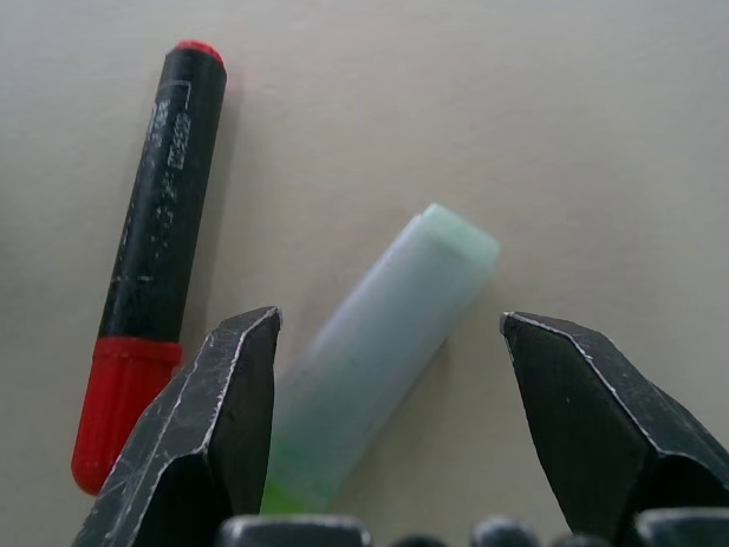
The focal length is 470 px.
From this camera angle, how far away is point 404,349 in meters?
0.11

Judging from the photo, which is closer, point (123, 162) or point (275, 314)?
point (275, 314)

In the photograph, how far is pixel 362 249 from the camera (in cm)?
13.1

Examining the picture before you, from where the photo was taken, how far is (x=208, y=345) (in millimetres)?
74

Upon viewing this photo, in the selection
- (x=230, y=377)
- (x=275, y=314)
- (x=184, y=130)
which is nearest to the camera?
(x=230, y=377)

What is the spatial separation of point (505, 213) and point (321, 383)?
7.2 cm

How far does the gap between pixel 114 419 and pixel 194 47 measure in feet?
0.35

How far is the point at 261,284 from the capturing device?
126 mm

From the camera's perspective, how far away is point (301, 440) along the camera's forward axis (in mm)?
104

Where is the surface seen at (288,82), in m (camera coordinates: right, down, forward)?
(-0.024, -0.061, 0.149)

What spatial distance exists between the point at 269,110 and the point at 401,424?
0.329 feet

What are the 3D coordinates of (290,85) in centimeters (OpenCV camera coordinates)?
(-2.4, -6.0, 14.8)

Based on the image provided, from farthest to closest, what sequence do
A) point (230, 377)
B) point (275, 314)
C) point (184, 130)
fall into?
point (184, 130)
point (275, 314)
point (230, 377)

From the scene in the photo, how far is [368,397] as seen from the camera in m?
0.11

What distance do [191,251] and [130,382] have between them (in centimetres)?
3.7

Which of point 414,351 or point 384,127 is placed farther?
point 384,127

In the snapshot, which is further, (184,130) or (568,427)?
(184,130)

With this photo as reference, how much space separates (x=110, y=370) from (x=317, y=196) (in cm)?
7.0

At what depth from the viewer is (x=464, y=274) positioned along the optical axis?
0.395ft

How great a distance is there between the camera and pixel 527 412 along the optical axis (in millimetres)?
92

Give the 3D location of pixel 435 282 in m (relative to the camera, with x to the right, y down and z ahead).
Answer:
(0.018, 0.002, 0.118)

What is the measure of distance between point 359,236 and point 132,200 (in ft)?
0.20

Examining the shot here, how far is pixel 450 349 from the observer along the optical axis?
0.12 metres
